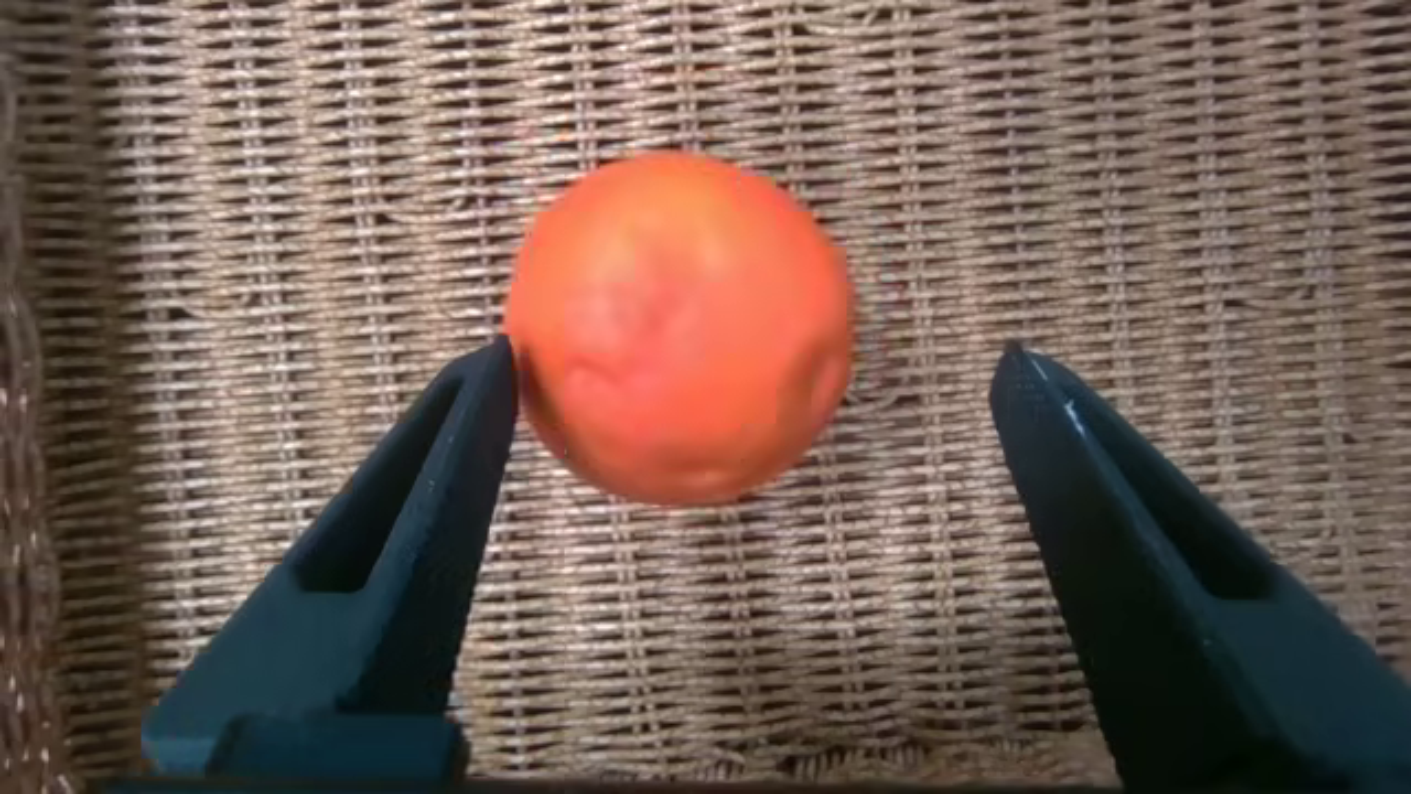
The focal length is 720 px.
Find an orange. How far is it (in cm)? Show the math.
Position in the image: (677, 312)
Opposite edges: (671, 504), (685, 156)
Size in pixels = √((685 − 671)² + (504 − 156)²) = 348 px
Real size ≈ 6.4 cm
Distance = focal length × real size ÷ size in pixels = 720 × 6.4 ÷ 348 = 13.2 cm
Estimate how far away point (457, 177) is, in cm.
19.2
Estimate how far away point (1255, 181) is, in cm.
19.7
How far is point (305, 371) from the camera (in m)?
0.191
